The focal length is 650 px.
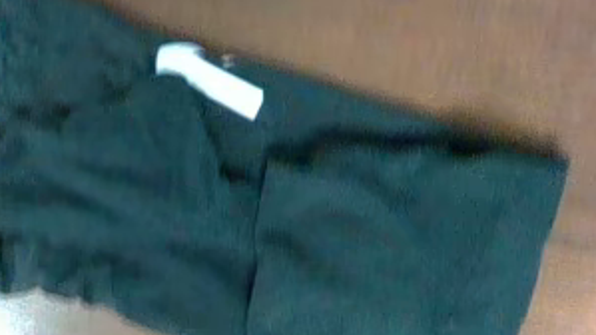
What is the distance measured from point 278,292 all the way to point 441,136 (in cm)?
12.7

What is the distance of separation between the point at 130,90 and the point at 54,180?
84 mm

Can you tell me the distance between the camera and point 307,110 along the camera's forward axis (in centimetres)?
41.5

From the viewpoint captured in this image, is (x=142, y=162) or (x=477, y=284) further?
(x=142, y=162)

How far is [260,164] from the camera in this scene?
0.417 m

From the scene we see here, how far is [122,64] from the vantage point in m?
0.450

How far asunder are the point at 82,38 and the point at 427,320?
0.307 metres

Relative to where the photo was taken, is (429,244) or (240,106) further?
(240,106)

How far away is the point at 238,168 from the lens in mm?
417

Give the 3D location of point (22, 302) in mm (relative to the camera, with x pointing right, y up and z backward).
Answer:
(-212, -104, -466)

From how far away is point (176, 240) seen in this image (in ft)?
1.383

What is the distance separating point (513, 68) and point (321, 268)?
0.152m

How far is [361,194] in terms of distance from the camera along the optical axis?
0.372m

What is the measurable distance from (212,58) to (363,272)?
0.583 ft

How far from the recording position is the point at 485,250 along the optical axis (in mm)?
351

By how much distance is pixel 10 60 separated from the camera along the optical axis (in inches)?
18.69

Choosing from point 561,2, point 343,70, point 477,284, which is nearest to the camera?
point 477,284

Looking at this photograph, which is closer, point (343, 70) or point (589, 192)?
point (589, 192)

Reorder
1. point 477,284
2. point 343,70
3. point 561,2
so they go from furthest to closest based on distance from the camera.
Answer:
point 343,70
point 561,2
point 477,284

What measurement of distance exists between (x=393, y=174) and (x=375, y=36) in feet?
0.314

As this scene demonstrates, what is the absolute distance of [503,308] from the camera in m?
0.345

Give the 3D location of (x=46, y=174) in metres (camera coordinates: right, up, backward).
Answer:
(-0.177, -0.004, -0.435)

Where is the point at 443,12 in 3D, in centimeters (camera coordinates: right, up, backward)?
(8.1, 8.9, -41.0)
